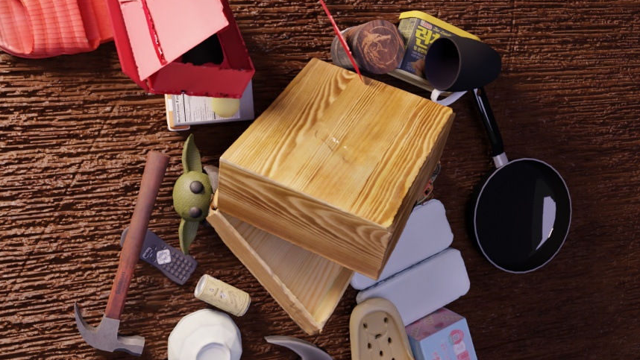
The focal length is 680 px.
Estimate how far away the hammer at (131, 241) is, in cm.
99.9
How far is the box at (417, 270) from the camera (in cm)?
116.1
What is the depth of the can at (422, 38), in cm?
112.2
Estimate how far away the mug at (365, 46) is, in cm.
106.7
